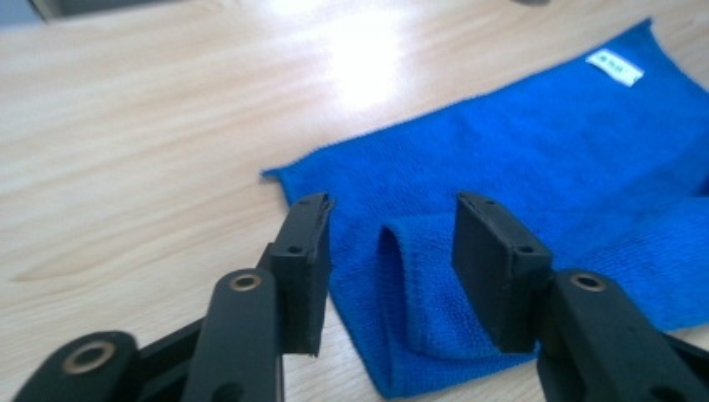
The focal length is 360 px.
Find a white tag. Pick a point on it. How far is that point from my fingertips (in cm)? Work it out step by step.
Where the fingertips would meet: pixel (385, 225), depth: about 11.4 cm
White tag: pixel (604, 59), depth: about 26.3 cm
Forward = object depth - fingertip depth = 26.3 - 11.4 = 14.9 cm
Right of the fingertips: about 17.3 cm
Down from the fingertips: about -11.1 cm
Distance = sqrt(forward^2 + right^2 + down^2) = sqrt(14.9^2 + 17.3^2 + (-11.1)^2) = 25.4 cm
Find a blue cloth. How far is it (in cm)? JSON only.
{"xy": [579, 146], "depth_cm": 21.2}
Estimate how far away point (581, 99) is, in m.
0.237
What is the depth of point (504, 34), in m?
0.277
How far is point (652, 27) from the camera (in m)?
0.306
